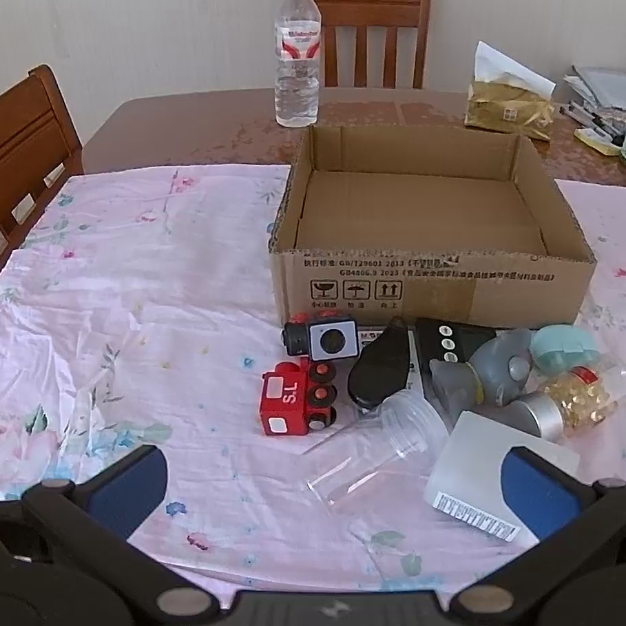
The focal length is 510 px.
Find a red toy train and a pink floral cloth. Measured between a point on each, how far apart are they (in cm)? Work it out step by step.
Red toy train: pixel (297, 396), depth ≈ 33.9 cm
Pink floral cloth: pixel (128, 328), depth ≈ 41.4 cm
Difference in the image plane ≈ 15.8 cm
Depth difference = 41.4 − 33.9 = 7.5 cm
Distance = √(difference in the image plane² + depth difference²) = √(15.8² + 7.5²) = 17.5 cm
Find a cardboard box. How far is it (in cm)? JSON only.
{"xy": [392, 222], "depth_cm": 50.1}
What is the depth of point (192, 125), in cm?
70.8
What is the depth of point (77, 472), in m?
0.32
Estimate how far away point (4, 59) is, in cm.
124.7
